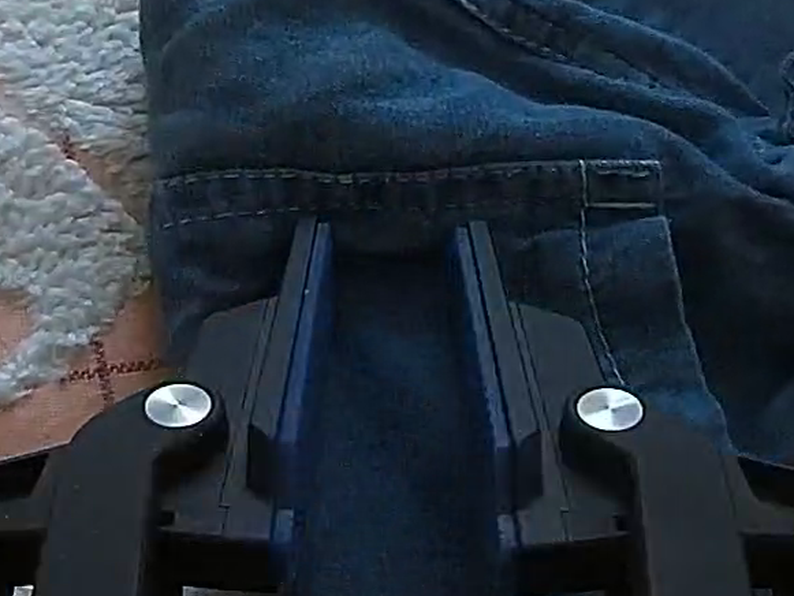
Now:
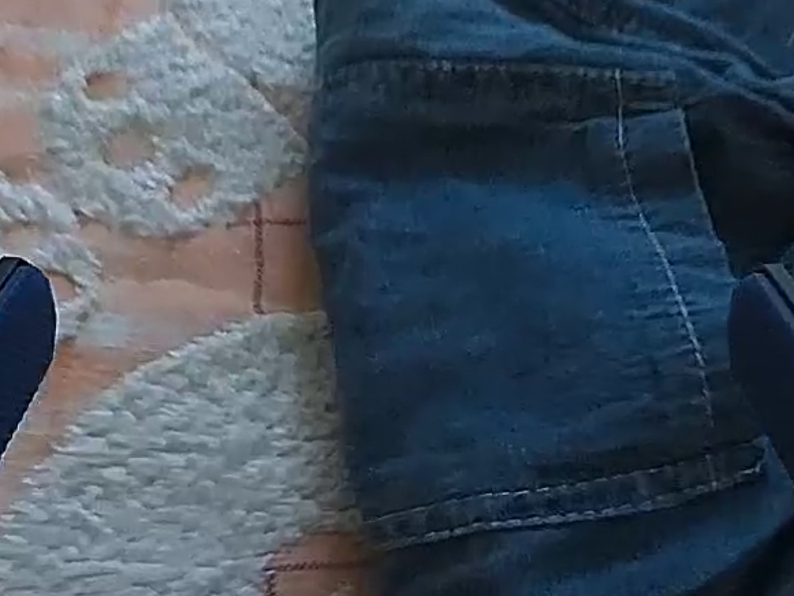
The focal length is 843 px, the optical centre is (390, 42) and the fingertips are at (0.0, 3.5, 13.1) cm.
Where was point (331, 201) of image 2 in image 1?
[197, 336]
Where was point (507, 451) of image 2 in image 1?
out of view
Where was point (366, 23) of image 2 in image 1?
[229, 107]
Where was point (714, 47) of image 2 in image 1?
[686, 76]
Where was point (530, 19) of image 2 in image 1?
[453, 61]
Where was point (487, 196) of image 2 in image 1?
[412, 351]
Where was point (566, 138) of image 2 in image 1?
[511, 260]
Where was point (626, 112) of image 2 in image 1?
[592, 218]
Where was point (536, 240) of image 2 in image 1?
[483, 414]
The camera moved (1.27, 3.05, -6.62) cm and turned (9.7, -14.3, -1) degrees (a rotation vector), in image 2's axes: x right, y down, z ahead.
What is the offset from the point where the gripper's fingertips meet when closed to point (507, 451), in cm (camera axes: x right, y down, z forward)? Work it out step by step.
Match in image 1: out of view, so can't triangulate
Depth ≈ 12.3 cm
Right of the camera ≈ 1.9 cm
Down from the camera ≈ 6.6 cm
From the fingertips = (right, down, depth) - fingertips = (1.9, 6.6, 12.3) - (0.0, 3.5, 13.1) = (1.9, 3.1, -0.8) cm
Between the fingers? no
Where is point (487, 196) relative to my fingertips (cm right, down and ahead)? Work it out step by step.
Match in image 1: (412, 351)
Lens distortion: small
Without the rotation = (412, 351) rotated by (-9.7, 14.3, 1) degrees = (633, 545)
Parallax in y = 545 - 196 = 349 px
Pixels from centre = 545 - 42 = 503 px
Depth = (focal length · move down - pixels from centre · move ahead) / parallax = (843 · 3.05 - 503 · (-6.62)) / 349 = (2571.15 - (-3329.86)) / 349 = 5901.01 / 349 = 16.9 cm
Right of the camera = (x - centre x) · depth / focal length = (487 - 390) · 16.9 / 843 = 1.9 cm
Down from the camera = (y - centre y) · depth / focal length = (196 - 42) · 16.9 / 843 = 3.1 cm
From the fingertips = (right, down, depth) - fingertips = (1.9, 3.1, 16.9) - (0.0, 3.5, 13.1) = (1.9, -0.4, 3.8) cm
Between the fingers? no
